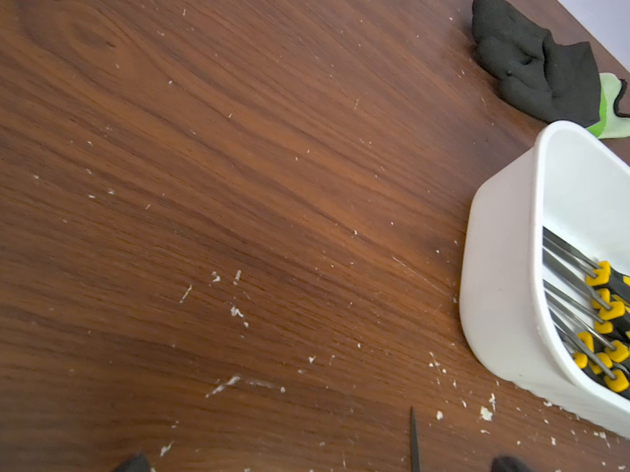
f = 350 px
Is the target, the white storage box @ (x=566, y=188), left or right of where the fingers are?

Right.

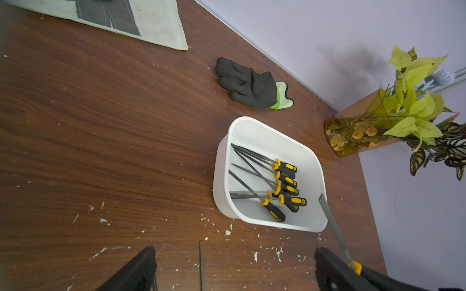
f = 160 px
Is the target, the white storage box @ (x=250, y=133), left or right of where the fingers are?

Right.

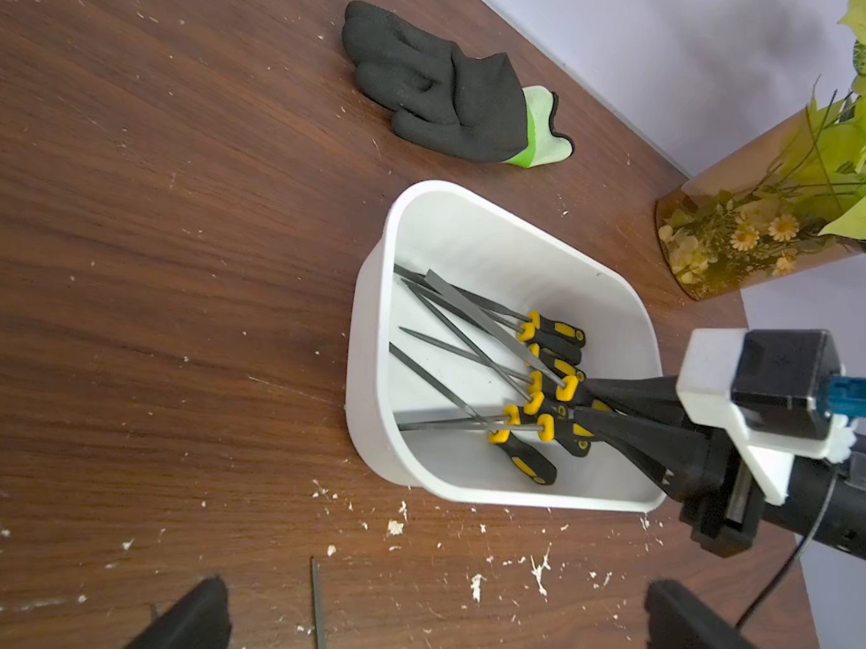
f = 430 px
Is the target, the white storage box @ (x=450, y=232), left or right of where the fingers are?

Right.

